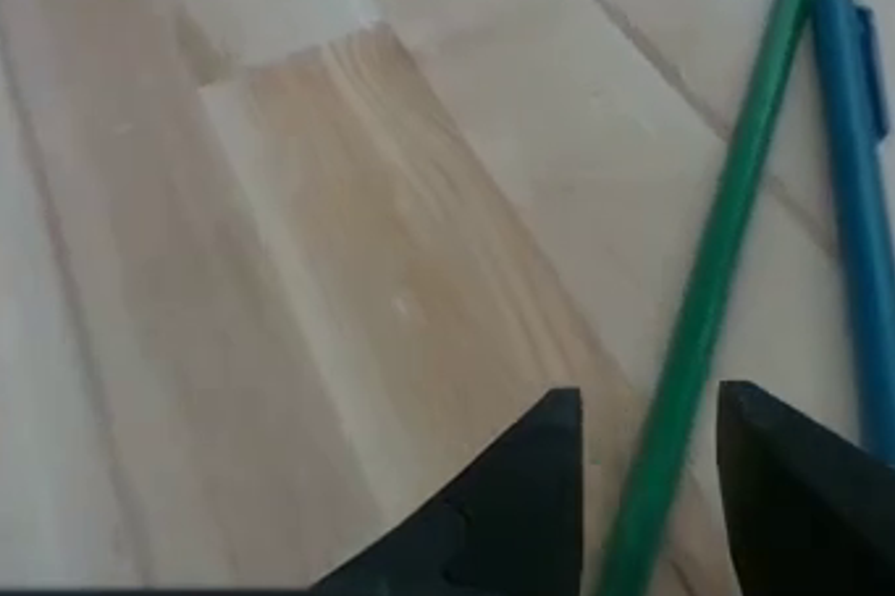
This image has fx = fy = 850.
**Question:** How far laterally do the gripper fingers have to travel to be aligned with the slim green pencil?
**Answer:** 0.5 centimetres to the right.

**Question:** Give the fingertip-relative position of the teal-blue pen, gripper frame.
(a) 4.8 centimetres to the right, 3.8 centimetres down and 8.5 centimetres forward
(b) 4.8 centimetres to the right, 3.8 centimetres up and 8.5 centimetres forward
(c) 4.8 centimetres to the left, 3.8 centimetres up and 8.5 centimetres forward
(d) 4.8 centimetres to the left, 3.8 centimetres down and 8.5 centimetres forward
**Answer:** (b)

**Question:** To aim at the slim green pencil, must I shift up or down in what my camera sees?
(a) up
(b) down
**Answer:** (b)

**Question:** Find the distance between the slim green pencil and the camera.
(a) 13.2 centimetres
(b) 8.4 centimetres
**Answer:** (a)

